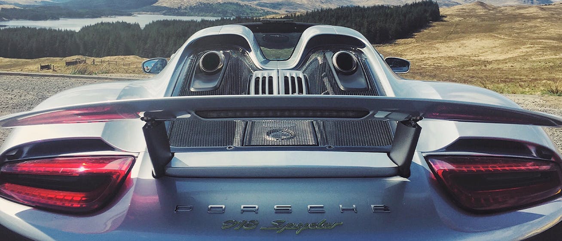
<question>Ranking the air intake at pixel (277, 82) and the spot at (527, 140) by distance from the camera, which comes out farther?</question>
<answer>air intake at pixel (277, 82)</answer>
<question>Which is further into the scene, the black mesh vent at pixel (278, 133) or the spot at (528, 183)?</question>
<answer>black mesh vent at pixel (278, 133)</answer>
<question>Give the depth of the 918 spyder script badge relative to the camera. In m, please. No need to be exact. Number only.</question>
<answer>1.1</answer>
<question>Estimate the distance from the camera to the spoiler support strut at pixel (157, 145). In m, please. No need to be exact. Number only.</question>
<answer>1.3</answer>
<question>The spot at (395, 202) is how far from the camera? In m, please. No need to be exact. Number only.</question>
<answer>1.2</answer>
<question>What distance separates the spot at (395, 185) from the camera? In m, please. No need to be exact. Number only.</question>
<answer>1.3</answer>
